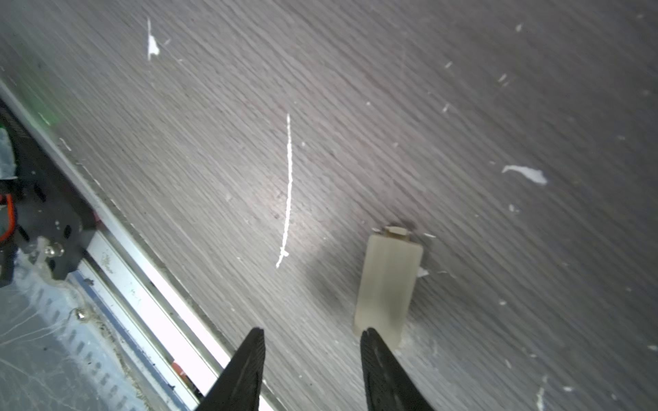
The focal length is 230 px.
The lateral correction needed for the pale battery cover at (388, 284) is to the right.
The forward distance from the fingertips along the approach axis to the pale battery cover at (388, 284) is 2.4 cm.
